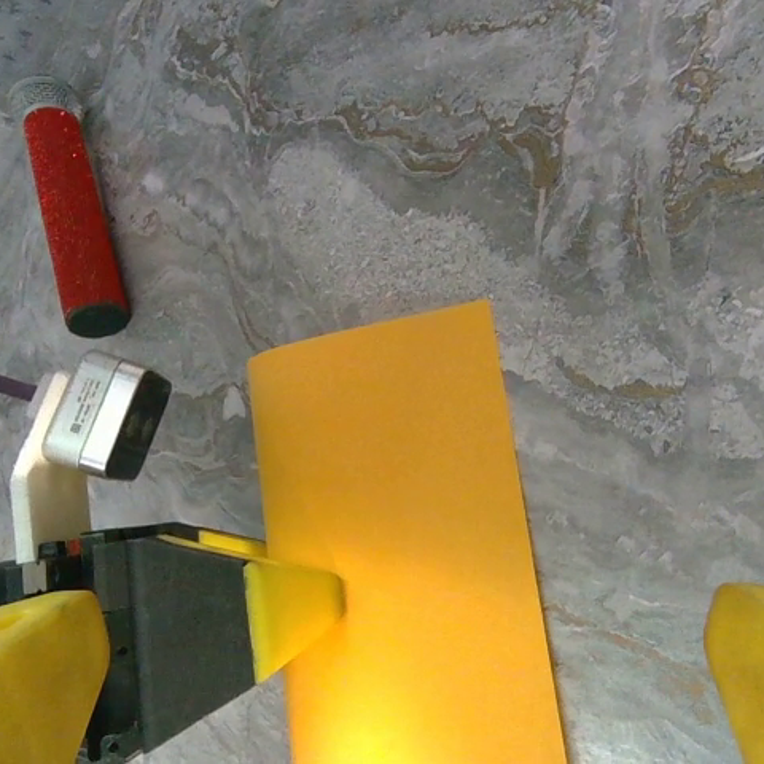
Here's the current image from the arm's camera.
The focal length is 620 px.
**Question:** Where does the red tube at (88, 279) sit laterally compared with the fingertips in mm? Tell me briefly.
**Answer:** Around 202 millimeters to the left.

**Question:** Compute the distance along the gripper's forward axis from the finger tips to the red tube. Use mm. Tell me briefly.
**Answer:** 323 millimeters in the pointing direction.

